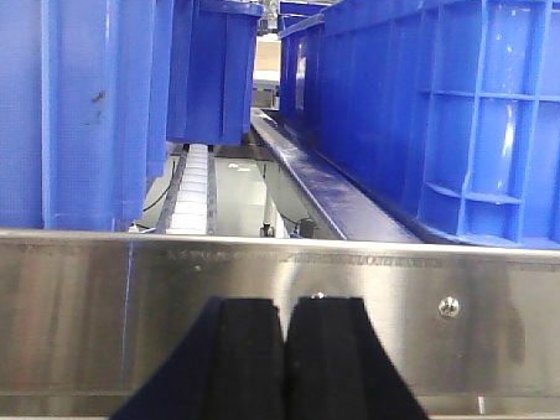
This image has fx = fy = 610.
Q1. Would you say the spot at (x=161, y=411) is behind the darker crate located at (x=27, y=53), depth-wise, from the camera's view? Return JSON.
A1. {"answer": false}

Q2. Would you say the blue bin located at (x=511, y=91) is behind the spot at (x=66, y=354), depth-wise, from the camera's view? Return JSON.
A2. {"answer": true}

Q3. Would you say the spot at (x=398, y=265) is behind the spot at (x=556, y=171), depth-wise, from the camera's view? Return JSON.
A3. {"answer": false}

